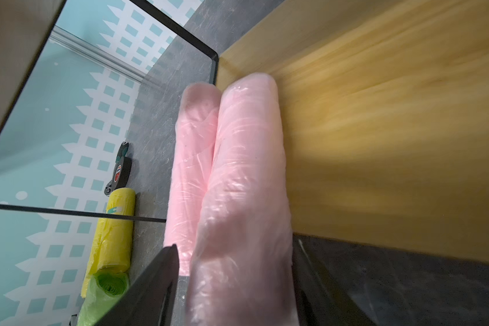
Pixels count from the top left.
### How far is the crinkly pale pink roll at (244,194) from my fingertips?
~1.3 inches.

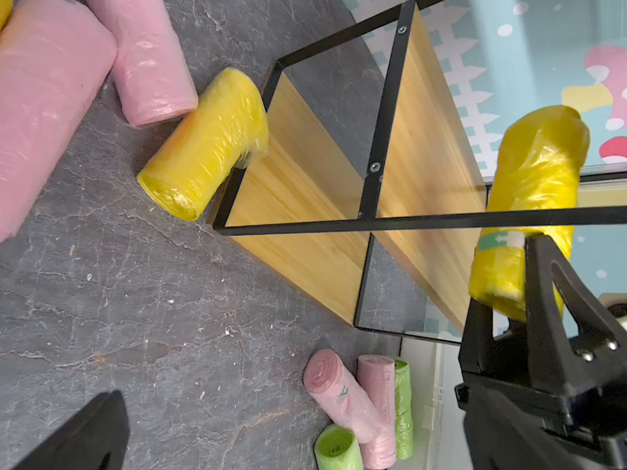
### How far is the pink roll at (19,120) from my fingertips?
~7.9 inches.

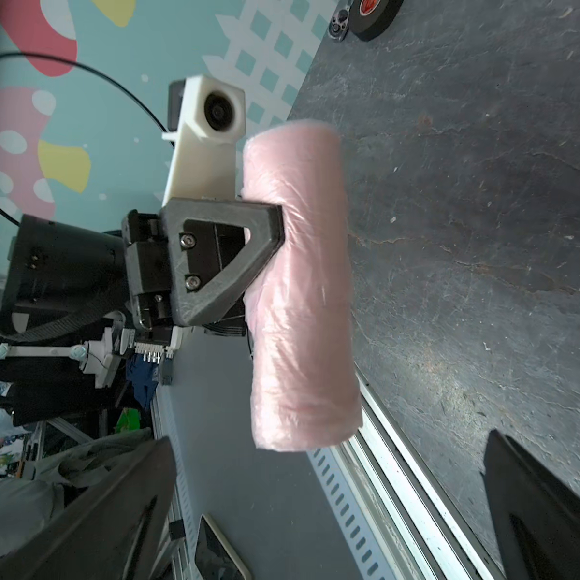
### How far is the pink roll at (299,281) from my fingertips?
~2.7 inches.

